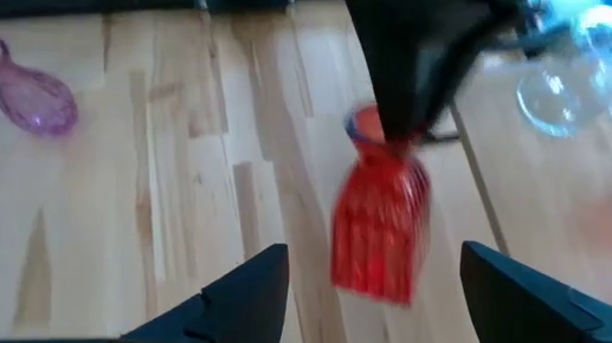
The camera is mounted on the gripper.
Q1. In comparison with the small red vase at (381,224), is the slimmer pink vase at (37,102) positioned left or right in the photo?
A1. left

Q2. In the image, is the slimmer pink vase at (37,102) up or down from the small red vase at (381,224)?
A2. up

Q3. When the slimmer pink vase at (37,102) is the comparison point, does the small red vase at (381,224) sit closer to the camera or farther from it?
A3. closer

